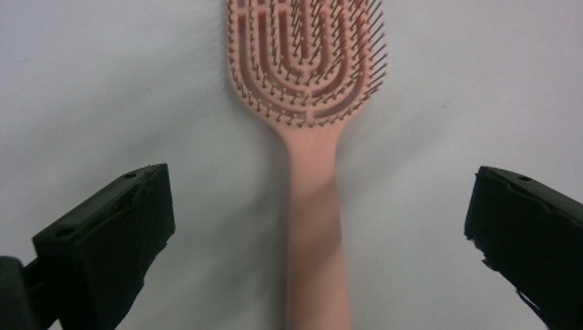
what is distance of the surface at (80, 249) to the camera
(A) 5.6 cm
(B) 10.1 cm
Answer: (A)
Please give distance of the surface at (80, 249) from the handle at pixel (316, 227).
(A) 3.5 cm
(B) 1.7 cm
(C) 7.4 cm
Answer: (C)
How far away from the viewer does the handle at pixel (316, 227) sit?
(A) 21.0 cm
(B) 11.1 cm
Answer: (B)
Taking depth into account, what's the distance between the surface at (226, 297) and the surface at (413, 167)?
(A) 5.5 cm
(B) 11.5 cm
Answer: (B)
